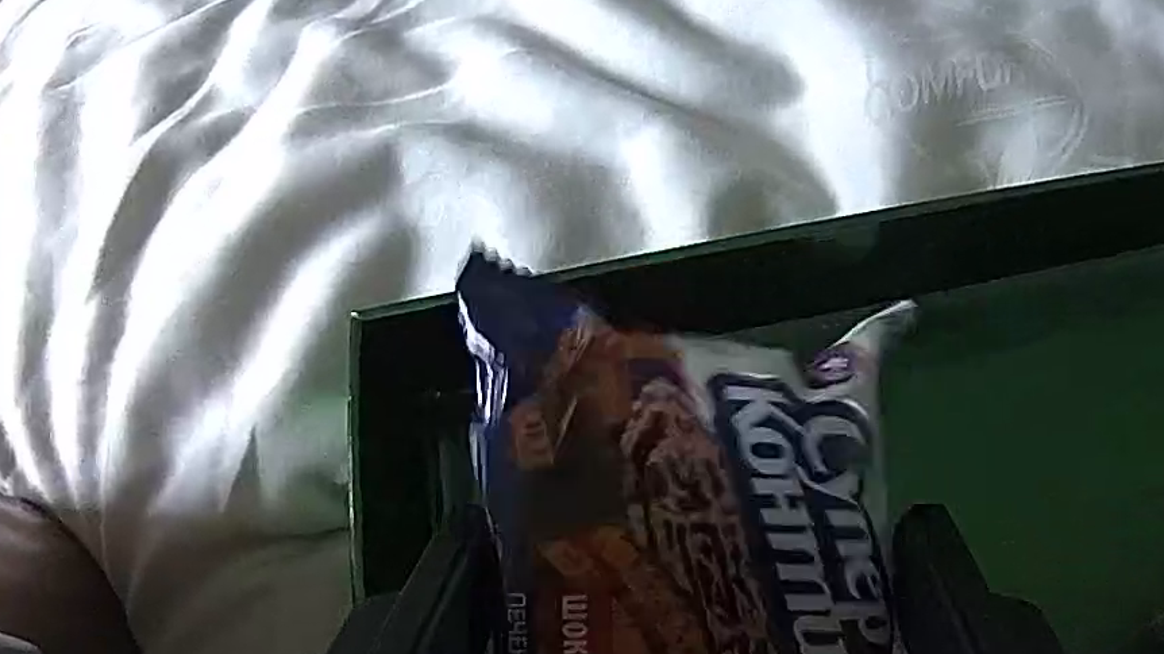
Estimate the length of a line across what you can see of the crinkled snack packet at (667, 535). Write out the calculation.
True span ~ 4.7 cm
Edge pixels: (496, 538), (885, 533)
Span in pixels = sqrt((885 - 496)**2 + (538 - 533)**2) = 389 px
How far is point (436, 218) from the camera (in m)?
0.171
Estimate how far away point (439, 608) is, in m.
0.083
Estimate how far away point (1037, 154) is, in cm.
16.8
